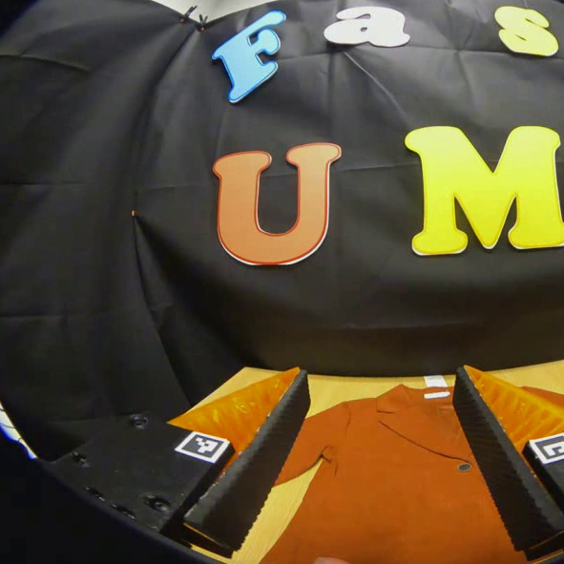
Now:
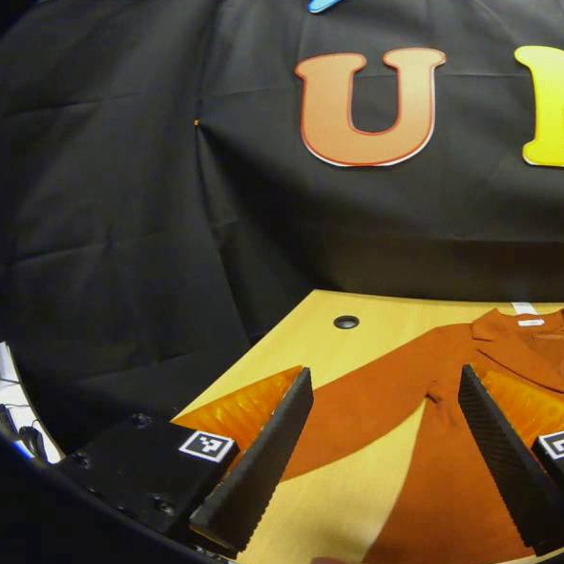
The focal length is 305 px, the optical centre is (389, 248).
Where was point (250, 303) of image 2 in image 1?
[189, 375]
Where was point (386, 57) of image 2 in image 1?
[289, 155]
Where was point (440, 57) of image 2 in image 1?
[336, 152]
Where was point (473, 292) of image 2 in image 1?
[383, 371]
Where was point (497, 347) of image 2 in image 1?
[398, 419]
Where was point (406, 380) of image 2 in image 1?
[308, 443]
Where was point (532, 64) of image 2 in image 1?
[422, 150]
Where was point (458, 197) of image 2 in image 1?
[353, 288]
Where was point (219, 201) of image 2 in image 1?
[155, 287]
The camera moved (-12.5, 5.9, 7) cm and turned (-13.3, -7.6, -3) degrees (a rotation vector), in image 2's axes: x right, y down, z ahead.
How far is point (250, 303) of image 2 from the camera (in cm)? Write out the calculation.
In image 1: (189, 375)
Lens distortion: too large to triangulate
Depth ≈ 75.7 cm
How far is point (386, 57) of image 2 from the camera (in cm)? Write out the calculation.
In image 1: (289, 155)
Lens distortion: too large to triangulate
Depth ≈ 52.5 cm
